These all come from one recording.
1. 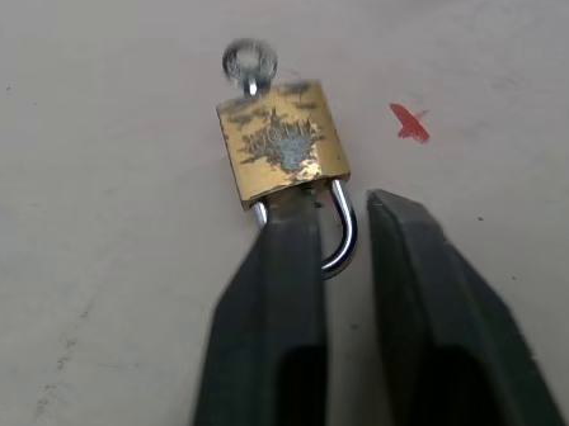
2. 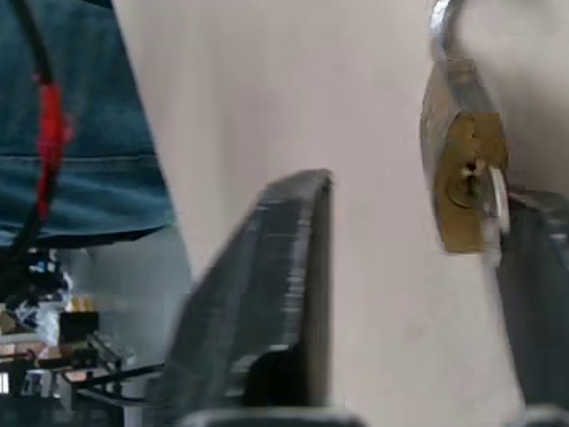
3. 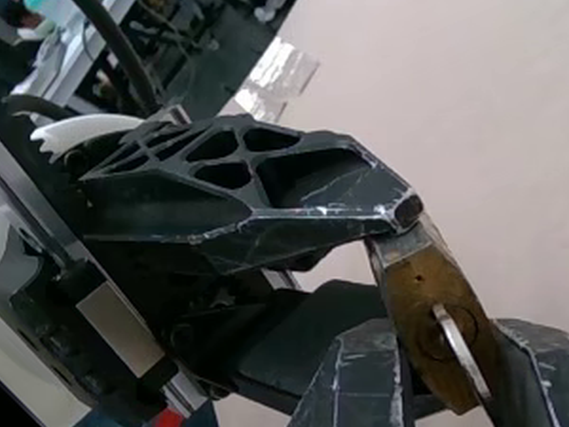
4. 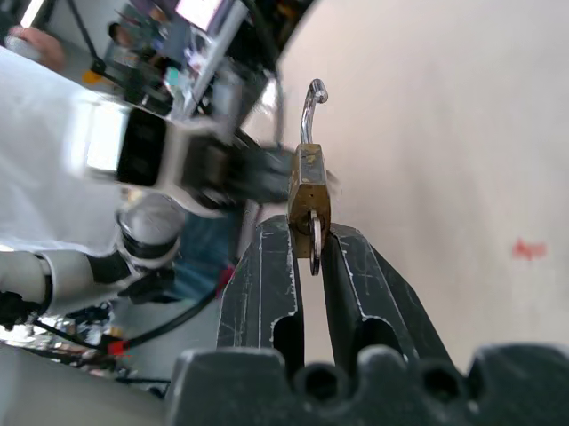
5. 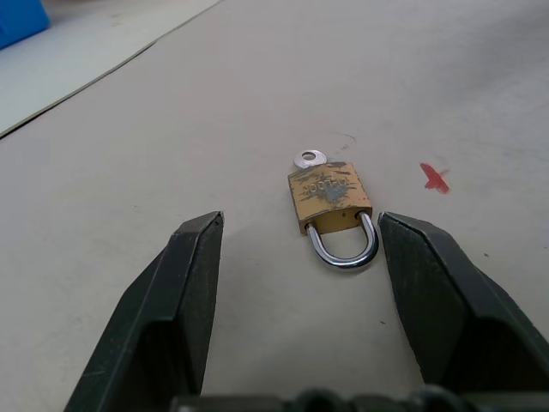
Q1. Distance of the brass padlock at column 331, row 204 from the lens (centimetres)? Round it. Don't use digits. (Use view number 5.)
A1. eleven centimetres

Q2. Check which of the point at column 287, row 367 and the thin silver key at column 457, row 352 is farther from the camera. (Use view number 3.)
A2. the point at column 287, row 367

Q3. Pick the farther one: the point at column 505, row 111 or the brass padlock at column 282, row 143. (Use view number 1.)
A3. the point at column 505, row 111

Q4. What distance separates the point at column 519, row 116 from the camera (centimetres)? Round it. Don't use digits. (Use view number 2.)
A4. eleven centimetres

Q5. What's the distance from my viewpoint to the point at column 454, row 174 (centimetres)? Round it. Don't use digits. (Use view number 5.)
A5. thirteen centimetres

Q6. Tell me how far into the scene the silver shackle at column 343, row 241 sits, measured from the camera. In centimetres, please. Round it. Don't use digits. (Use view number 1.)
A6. eleven centimetres

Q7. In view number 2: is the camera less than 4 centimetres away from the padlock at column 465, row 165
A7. no

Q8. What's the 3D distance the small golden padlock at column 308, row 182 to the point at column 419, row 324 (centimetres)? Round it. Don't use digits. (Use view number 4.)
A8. four centimetres

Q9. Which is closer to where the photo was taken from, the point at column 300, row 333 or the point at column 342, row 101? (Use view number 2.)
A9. the point at column 300, row 333

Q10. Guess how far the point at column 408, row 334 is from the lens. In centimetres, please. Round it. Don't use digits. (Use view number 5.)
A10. eight centimetres

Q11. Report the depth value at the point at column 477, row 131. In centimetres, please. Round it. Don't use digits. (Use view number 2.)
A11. nine centimetres

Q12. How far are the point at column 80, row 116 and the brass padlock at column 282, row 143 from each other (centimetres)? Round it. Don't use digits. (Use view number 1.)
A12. seven centimetres

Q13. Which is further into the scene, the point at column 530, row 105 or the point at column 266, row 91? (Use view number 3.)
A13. the point at column 266, row 91

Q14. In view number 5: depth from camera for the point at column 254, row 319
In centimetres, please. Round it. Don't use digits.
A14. nine centimetres

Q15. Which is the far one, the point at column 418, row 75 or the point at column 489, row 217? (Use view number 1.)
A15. the point at column 418, row 75

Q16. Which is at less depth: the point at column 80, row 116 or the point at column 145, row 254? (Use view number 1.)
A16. the point at column 145, row 254

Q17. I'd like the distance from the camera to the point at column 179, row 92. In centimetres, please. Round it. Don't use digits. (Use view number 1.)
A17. fifteen centimetres

